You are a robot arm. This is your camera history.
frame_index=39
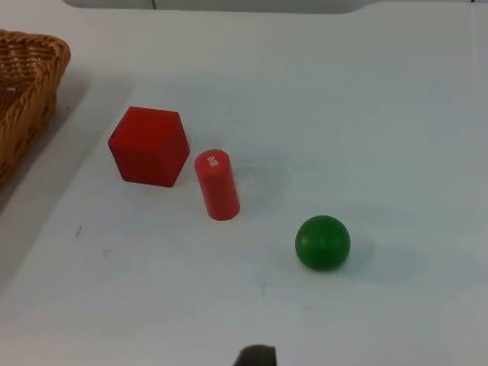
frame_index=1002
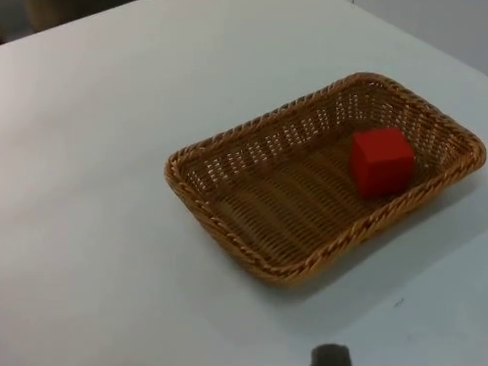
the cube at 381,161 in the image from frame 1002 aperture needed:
72 mm.
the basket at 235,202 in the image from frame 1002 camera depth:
630 mm.
